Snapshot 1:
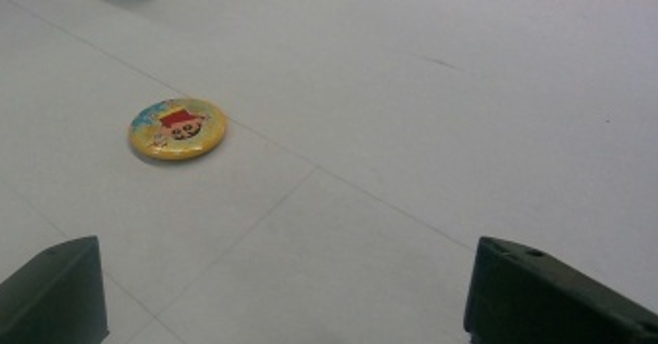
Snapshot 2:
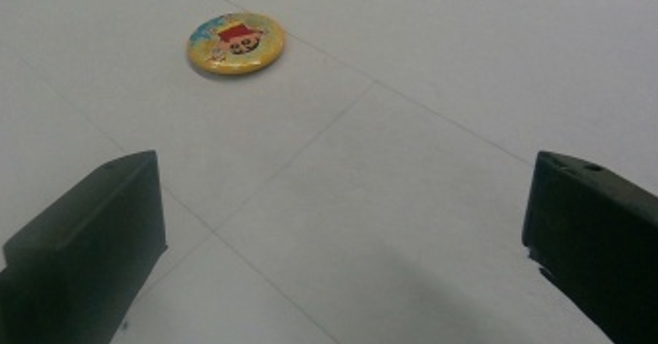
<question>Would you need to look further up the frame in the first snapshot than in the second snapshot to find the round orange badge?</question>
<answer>no</answer>
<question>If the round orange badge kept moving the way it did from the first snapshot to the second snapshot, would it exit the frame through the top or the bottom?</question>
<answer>the top</answer>
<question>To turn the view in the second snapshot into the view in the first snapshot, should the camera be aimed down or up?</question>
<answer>up</answer>
